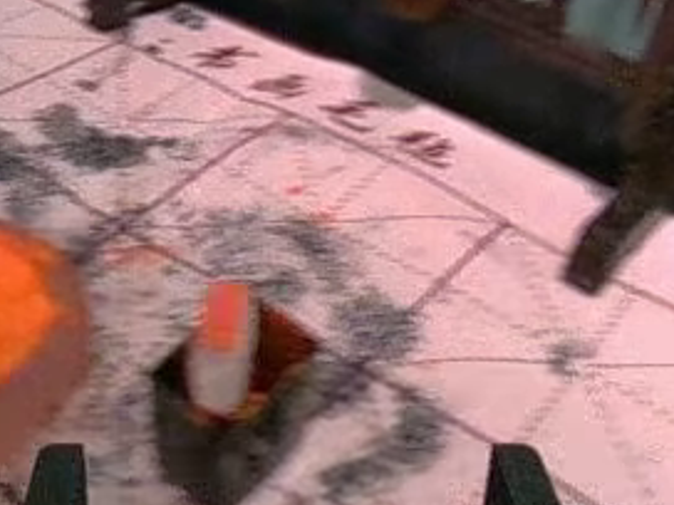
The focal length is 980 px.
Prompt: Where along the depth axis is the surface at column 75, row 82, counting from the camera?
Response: roughly 16.1 in

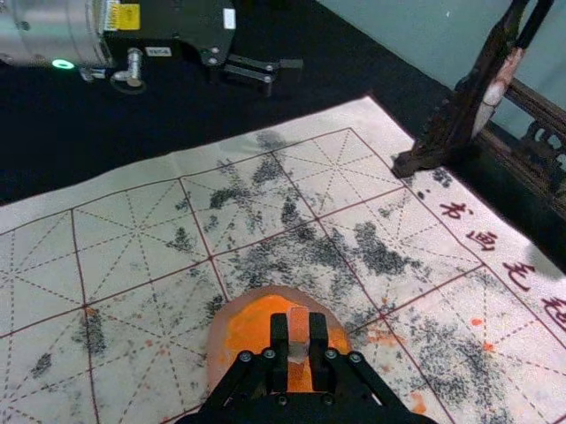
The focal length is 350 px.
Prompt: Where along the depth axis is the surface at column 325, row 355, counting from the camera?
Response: roughly 5.5 in

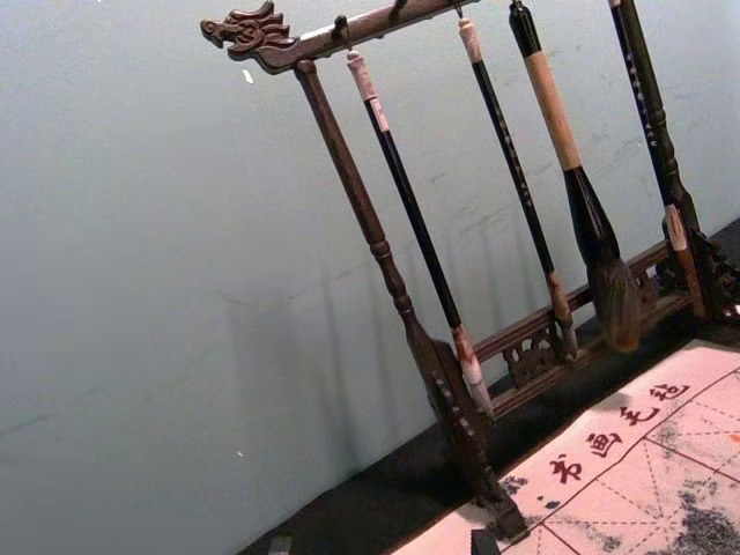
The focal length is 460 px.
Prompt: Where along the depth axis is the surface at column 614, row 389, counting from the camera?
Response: roughly 13.2 in

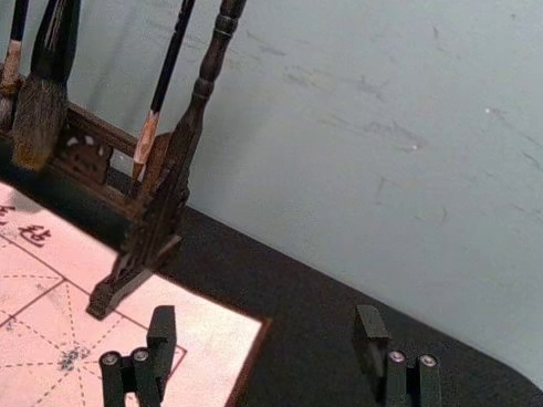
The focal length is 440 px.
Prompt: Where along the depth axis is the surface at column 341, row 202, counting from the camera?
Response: roughly 16.5 in

